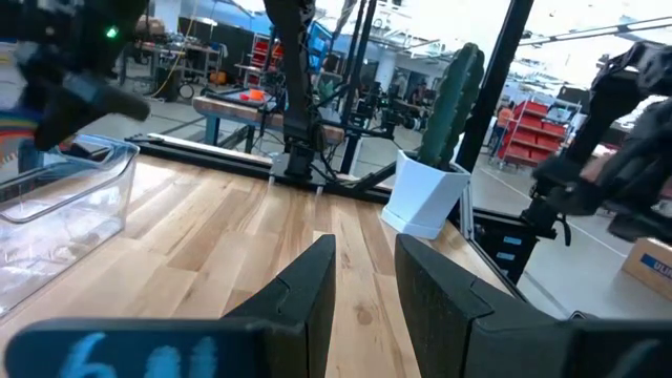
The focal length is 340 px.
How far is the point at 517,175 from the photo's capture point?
4.72 meters

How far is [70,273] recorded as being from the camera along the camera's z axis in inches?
13.69

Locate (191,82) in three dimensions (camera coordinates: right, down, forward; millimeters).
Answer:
(-1989, -1487, 4591)

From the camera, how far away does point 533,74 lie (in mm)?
4688

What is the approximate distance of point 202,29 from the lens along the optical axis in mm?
4380

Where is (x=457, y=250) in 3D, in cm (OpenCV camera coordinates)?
(22.2, 10.9, 63.4)

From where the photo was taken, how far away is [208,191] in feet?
2.06

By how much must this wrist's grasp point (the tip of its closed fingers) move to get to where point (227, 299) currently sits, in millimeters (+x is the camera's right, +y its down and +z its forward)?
(-130, 98, 257)

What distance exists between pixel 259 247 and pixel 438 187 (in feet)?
1.08

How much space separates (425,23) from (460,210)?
163.15 inches

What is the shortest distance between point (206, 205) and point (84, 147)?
0.617ft

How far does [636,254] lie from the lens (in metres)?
3.51

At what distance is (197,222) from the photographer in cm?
51.3

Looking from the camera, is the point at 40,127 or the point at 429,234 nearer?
the point at 40,127

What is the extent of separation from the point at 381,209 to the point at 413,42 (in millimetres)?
4125

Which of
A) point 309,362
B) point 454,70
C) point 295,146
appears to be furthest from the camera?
point 295,146

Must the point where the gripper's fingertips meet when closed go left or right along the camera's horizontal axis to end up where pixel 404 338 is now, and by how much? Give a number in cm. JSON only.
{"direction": "right", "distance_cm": 6.3}

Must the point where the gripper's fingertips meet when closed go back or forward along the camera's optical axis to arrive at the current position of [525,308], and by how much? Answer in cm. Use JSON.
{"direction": "back", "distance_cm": 4.7}

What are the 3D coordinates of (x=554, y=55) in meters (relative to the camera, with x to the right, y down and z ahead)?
(2.944, -1.859, 4.571)

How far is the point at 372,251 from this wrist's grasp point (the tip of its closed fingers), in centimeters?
45.4

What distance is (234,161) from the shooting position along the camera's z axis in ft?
2.63

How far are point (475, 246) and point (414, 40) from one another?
13.767ft

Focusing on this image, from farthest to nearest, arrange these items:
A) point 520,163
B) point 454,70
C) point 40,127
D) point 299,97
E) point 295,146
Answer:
point 520,163, point 295,146, point 299,97, point 454,70, point 40,127

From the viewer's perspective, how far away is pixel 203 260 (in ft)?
1.39

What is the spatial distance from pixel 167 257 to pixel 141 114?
0.18m

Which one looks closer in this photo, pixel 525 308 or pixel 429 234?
pixel 525 308
